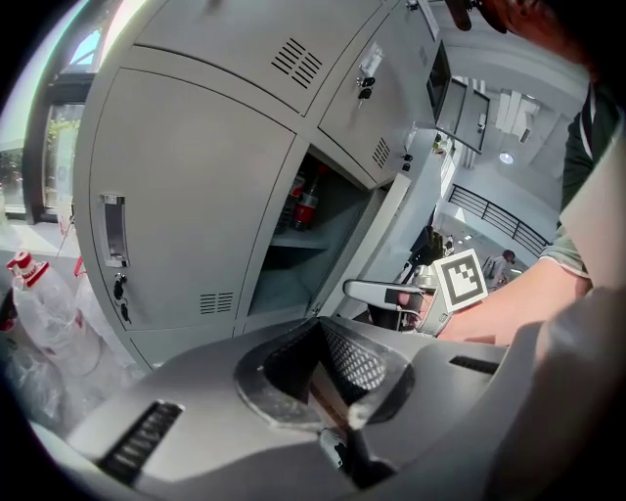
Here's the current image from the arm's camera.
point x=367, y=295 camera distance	0.196 m
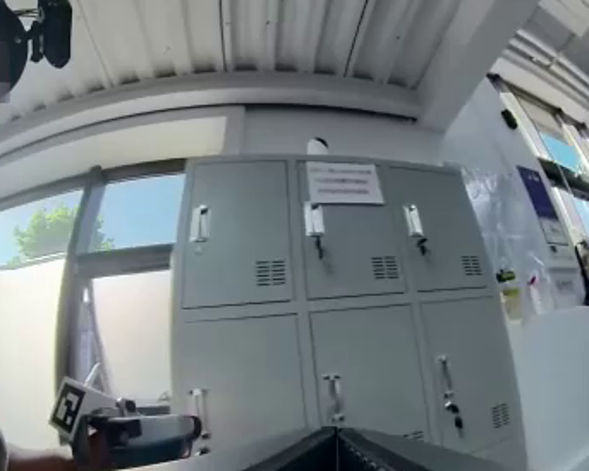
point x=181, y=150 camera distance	1.671 m
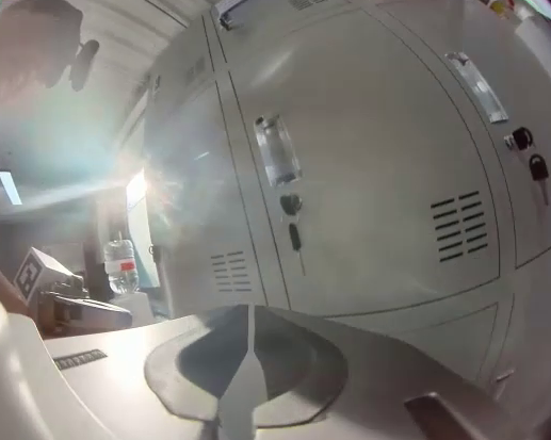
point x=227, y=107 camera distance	0.229 m
